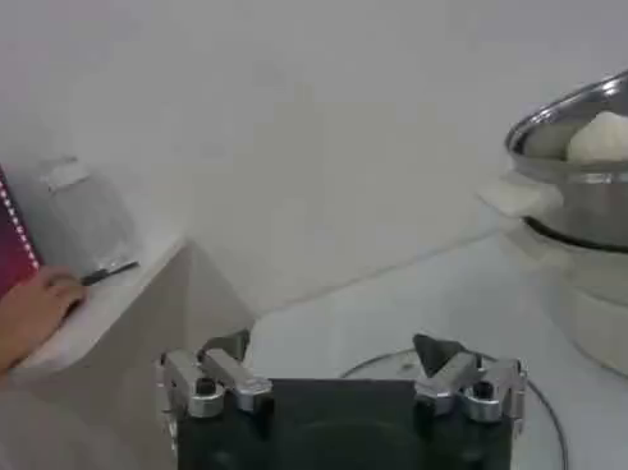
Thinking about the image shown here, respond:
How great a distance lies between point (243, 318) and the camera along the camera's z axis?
2.725ft

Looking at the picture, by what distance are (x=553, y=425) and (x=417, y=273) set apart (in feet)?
1.164

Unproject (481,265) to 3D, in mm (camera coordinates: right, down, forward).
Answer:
(260, 47, 654)

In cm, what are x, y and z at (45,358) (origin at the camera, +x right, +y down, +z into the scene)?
(-29.4, 13.5, 45.7)

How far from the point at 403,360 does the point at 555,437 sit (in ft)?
0.621

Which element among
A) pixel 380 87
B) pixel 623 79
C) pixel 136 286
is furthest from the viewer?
pixel 380 87

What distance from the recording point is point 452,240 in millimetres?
738

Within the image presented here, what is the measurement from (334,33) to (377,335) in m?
0.451

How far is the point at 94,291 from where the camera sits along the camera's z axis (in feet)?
2.068

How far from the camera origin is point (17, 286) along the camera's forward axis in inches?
21.38

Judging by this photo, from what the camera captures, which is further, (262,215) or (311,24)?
(262,215)

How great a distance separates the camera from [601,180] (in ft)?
0.983

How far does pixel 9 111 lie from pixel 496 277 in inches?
32.93

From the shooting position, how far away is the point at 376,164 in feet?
2.299

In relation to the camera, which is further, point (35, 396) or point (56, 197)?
point (35, 396)

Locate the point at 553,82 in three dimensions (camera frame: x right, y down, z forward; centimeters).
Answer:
(36.4, -23.2, 63.8)

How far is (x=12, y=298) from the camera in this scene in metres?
0.527

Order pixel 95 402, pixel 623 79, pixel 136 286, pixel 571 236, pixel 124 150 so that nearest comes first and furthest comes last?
pixel 571 236, pixel 623 79, pixel 136 286, pixel 124 150, pixel 95 402

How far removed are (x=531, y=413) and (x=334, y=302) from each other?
0.388 metres

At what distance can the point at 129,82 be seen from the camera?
0.680 m

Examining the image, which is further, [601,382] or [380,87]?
[380,87]

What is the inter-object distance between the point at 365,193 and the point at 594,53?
0.393 metres

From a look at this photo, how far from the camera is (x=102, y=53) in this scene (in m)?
0.666
